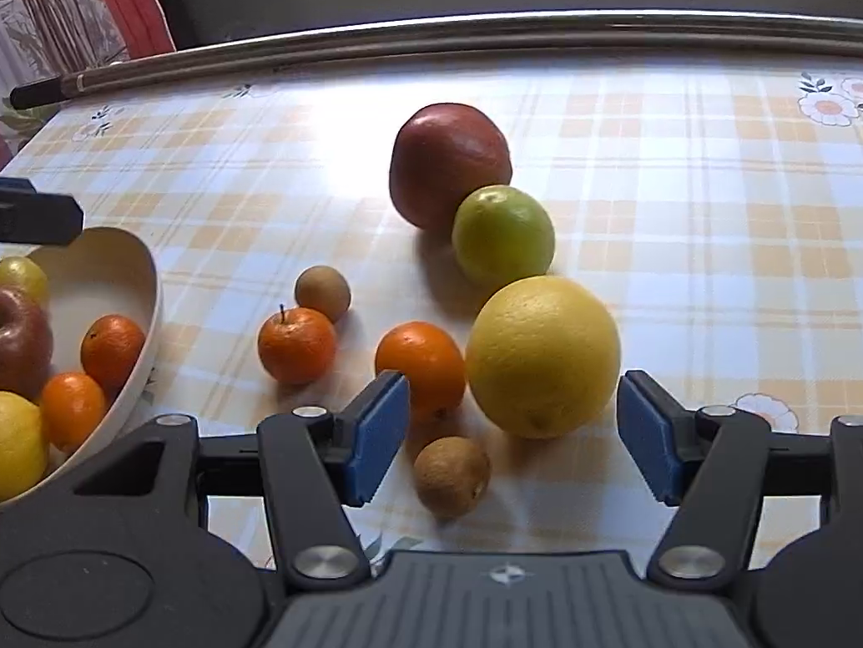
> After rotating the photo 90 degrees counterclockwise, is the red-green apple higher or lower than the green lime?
lower
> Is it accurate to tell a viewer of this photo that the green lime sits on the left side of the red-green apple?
no
